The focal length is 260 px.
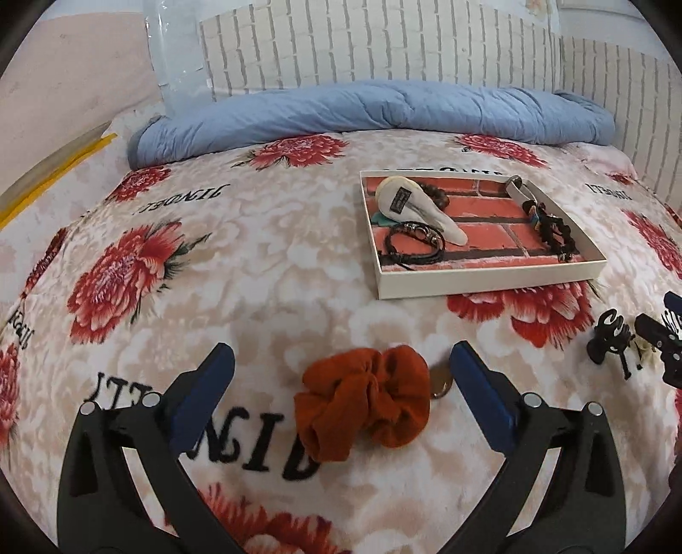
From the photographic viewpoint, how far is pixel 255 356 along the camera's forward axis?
213mm

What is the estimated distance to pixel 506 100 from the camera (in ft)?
2.175

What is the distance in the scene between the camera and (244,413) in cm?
17.4

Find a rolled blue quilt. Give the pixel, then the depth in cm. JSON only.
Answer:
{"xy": [362, 111], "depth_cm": 68.4}

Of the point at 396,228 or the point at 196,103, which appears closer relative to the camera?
the point at 396,228

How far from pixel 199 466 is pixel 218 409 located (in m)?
0.054

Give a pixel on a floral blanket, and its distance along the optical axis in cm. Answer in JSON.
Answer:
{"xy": [255, 265], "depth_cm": 30.0}

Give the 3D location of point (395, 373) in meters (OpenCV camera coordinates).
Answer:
(0.037, 0.069, 0.167)

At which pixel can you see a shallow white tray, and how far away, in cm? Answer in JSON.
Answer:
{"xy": [489, 284], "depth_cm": 23.5}

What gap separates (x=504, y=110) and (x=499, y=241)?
71.1 centimetres

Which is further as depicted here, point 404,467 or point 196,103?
point 196,103

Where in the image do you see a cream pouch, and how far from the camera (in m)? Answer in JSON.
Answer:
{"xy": [420, 209], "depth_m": 0.315}

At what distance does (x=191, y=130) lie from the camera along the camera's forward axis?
68.3cm

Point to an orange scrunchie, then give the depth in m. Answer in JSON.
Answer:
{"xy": [366, 404], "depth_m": 0.137}

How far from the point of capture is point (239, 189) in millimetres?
472

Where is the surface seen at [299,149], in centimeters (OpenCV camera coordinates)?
(-10.6, -31.0, 61.4)

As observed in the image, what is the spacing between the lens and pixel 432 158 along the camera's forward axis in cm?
52.3

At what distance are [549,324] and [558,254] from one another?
13.7cm

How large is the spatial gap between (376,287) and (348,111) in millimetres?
648

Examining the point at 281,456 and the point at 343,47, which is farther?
the point at 343,47

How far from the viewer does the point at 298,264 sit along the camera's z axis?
0.963 ft

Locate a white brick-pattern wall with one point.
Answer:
[383, 38]

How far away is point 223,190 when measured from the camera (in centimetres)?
48.3
